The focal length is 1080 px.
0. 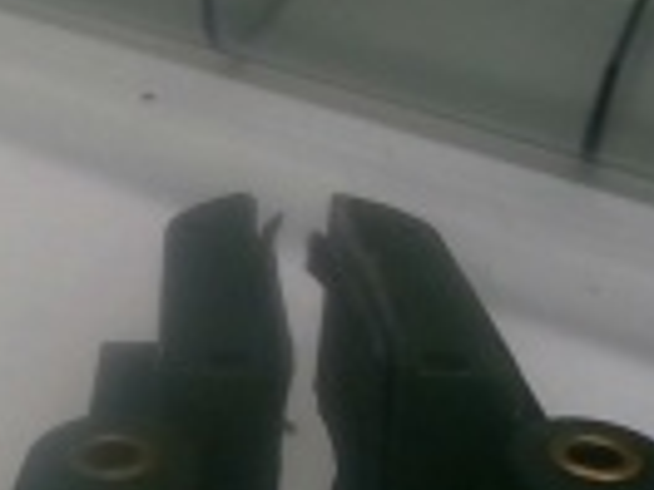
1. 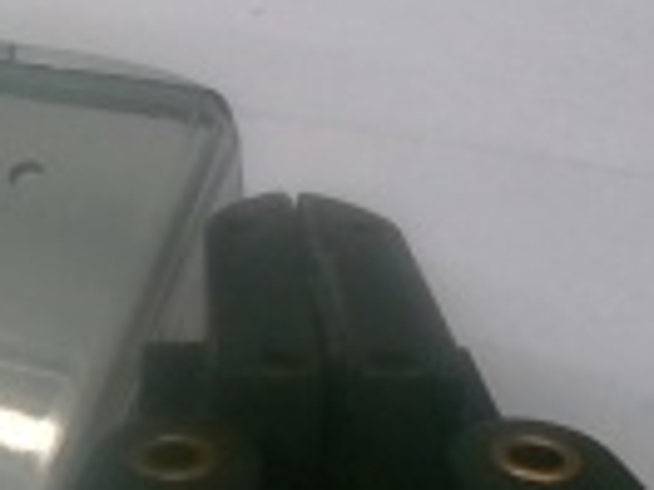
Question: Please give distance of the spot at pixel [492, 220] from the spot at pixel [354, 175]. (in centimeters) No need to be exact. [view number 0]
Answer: Approx. 2 cm

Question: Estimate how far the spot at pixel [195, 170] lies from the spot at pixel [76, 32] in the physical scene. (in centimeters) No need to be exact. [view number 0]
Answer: Approx. 4 cm

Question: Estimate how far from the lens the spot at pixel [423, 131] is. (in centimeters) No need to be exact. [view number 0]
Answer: Approx. 17 cm

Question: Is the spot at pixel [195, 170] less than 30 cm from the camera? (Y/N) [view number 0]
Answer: Y

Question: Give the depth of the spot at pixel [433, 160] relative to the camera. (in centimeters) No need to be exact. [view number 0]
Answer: Approx. 17 cm

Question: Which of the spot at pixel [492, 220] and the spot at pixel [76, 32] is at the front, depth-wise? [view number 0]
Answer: The spot at pixel [492, 220]

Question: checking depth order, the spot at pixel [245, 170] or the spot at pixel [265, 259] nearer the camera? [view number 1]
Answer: The spot at pixel [265, 259]

